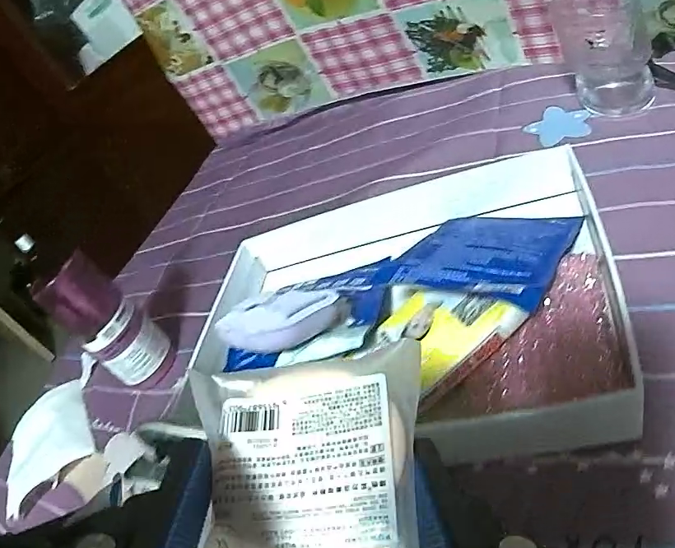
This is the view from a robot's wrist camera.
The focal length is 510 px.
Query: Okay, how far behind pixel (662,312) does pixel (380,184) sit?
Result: From the camera, pixel (380,184) is more distant than pixel (662,312) by 8.9 in.
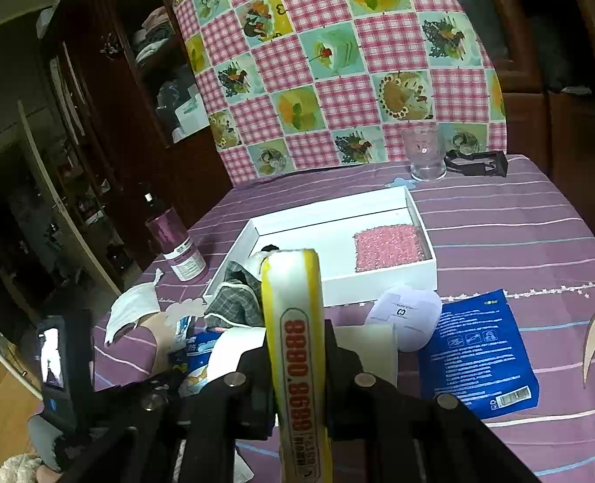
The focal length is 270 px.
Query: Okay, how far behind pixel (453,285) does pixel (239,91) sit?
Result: From the camera, pixel (239,91) is more distant than pixel (453,285) by 14.1 in.
